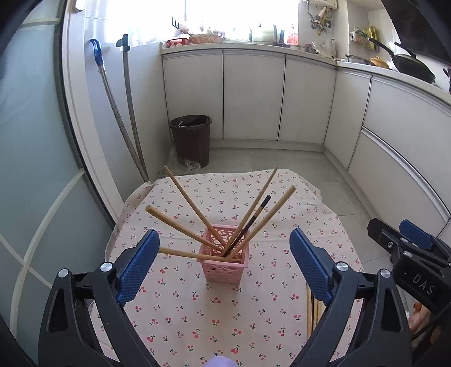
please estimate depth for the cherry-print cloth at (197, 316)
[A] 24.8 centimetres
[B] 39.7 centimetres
A
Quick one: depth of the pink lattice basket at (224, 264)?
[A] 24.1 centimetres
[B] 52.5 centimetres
A
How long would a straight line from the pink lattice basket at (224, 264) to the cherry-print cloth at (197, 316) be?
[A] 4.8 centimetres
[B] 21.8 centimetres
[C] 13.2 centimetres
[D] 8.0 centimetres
C
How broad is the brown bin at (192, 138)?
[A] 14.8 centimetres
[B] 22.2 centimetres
B
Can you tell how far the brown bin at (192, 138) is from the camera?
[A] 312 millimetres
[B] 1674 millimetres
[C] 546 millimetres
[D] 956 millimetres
D
